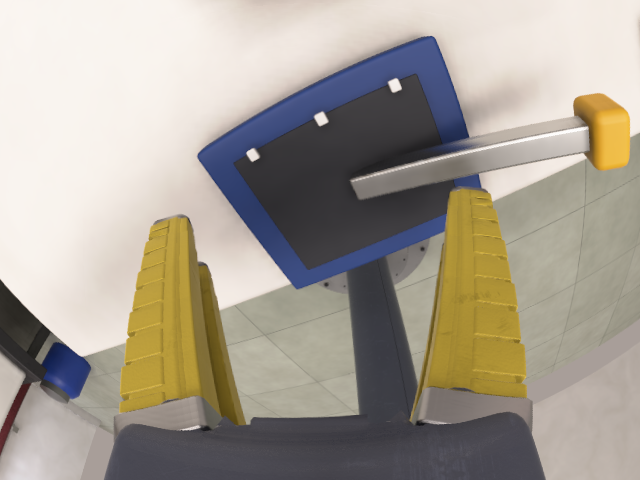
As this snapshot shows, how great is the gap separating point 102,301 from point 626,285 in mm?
2872

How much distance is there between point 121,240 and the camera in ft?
0.76

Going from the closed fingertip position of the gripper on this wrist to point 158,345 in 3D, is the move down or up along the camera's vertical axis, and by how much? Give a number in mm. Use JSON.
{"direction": "down", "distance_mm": 31}

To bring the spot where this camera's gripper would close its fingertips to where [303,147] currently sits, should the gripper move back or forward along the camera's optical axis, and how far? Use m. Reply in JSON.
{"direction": "forward", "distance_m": 0.022}

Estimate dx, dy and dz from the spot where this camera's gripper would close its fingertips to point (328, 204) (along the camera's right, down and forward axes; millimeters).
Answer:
(5, -21, 45)

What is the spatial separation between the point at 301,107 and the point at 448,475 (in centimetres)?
16.9

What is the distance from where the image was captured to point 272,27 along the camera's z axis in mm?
144

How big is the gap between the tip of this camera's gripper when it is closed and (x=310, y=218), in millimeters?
52

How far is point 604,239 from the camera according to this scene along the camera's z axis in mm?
1190

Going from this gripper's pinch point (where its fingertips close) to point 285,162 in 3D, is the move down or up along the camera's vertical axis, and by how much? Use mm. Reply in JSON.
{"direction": "up", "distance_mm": 44}

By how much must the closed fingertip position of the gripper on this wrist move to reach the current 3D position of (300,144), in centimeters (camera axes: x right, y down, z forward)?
(-1.1, -5.3, 2.1)

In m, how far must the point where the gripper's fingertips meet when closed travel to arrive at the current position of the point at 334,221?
0.05

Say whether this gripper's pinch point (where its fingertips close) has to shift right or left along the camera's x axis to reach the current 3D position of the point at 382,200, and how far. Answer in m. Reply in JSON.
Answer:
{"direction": "right", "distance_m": 0.040}

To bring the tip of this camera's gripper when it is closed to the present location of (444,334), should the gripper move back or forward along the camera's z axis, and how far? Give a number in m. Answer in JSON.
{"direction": "back", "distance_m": 0.079}

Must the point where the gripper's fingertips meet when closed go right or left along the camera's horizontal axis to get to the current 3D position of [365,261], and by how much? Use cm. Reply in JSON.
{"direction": "right", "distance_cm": 3.4}

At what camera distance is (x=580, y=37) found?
12.6 centimetres

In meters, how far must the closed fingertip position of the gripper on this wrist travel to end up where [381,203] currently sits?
0.06

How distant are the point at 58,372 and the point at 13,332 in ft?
3.61

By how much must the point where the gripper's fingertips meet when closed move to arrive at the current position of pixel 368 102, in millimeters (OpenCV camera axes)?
(27, -74, 7)

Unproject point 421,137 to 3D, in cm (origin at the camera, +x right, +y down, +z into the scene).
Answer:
(6.0, -6.1, 16.5)
